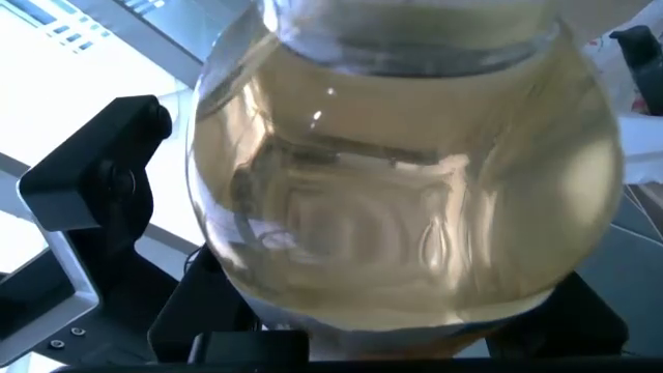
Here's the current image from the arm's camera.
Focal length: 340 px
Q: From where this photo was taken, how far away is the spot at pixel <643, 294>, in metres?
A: Its depth is about 0.971 metres.
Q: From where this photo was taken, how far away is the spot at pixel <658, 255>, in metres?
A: Its depth is about 1.002 metres.
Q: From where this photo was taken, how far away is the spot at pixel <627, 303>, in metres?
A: Its depth is about 0.987 metres.
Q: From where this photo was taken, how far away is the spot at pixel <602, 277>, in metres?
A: Its depth is about 1.069 metres.
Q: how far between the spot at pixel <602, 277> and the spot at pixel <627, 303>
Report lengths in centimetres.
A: It's about 9.8 centimetres.
